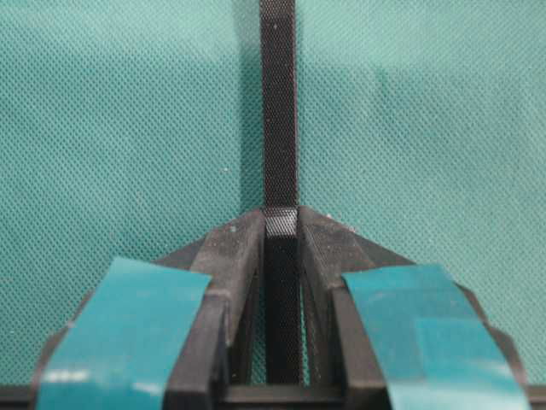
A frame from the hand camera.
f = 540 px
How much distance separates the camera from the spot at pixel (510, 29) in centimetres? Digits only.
15.3
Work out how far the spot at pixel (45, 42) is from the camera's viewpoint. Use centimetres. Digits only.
15.1
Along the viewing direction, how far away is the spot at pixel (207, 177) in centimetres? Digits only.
14.6
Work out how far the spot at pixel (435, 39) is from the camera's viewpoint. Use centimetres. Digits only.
15.2
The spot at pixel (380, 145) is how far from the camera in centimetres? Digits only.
14.9
